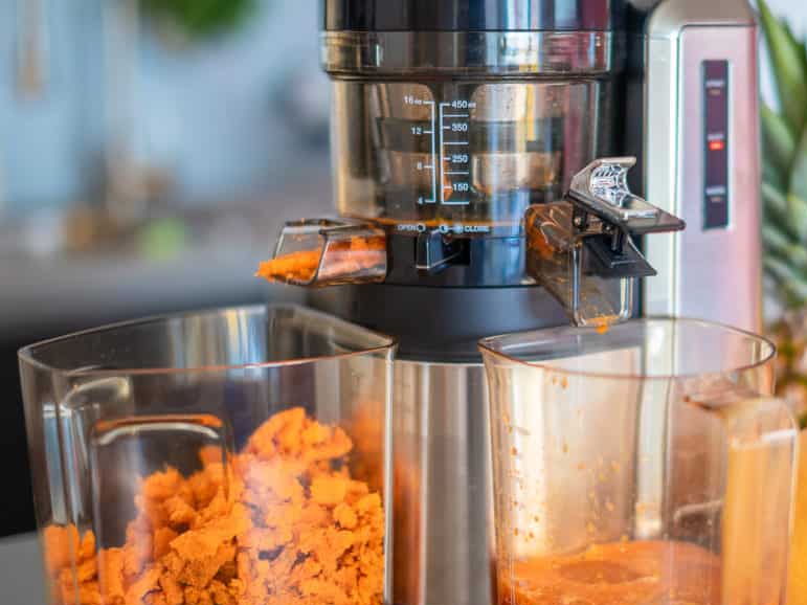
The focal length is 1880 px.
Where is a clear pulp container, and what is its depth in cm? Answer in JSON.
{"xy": [213, 499], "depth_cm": 81.3}
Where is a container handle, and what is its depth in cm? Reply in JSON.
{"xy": [756, 523], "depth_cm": 77.3}
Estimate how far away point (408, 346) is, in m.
0.88
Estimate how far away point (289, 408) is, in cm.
81.8
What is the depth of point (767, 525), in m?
0.78
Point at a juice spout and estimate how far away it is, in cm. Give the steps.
Pixel: (593, 242)
Opposite edges: (575, 323), (615, 159)
Size in pixels = √((615 − 575)² + (323 − 159)²) = 169 px
True size ≈ 7.6 cm
Depth = focal length × true size ÷ size in pixels = 1880 × 7.6 ÷ 169 = 84.5 cm
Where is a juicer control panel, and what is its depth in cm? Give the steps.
Pixel: (716, 143)
Opposite edges: (716, 60), (716, 227)
Size in pixels = 227 − 60 = 167 px
True size ≈ 8.2 cm
Depth = focal length × true size ÷ size in pixels = 1880 × 8.2 ÷ 167 = 92.3 cm
